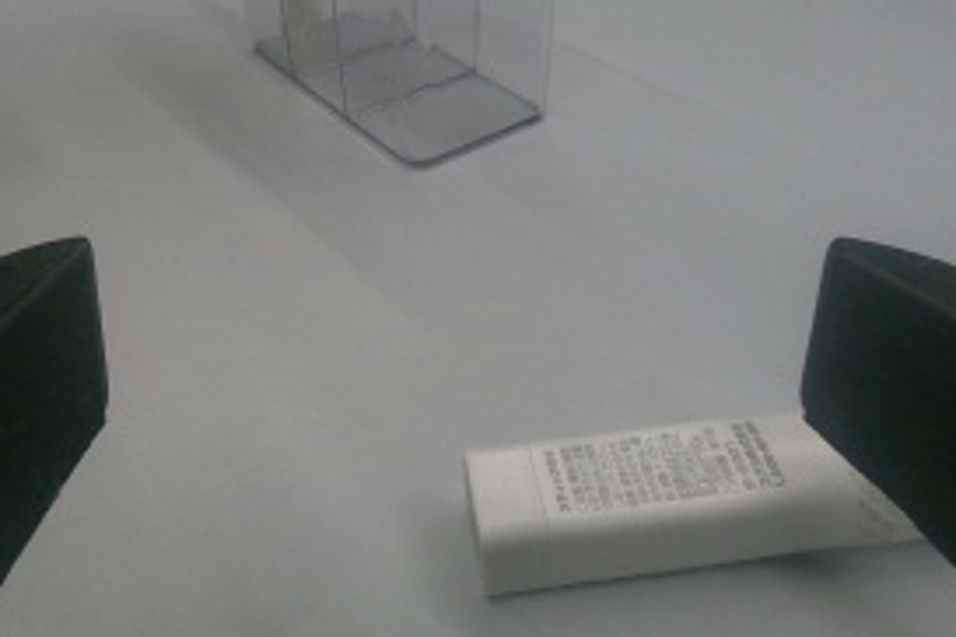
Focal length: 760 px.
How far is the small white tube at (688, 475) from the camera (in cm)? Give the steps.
Real size ≈ 2.3 cm
Edges: (682, 426), (701, 565)
Apparent size = sqrt((701 - 682)^2 + (565 - 426)^2) = 140 px
Depth = focal length * real size / apparent size = 760 * 2.3 / 140 = 12.5 cm
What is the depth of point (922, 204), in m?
0.217
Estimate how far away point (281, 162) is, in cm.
25.6
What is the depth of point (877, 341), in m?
0.080
